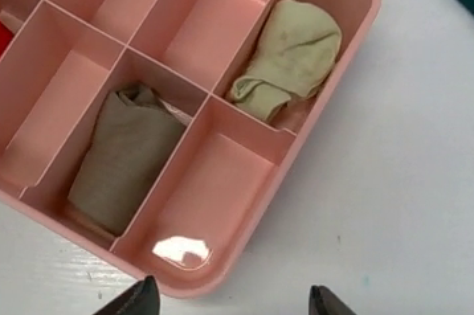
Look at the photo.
[request] To come in line with the gripper, should the pink tray seen at (163, 1) be moved right or left in this photo?
[reply] right
[request] Would a 0.098 m forward shift leave the gripper's fingertips short of the pink tray seen at (163, 1)? (Y/N)
[reply] Y
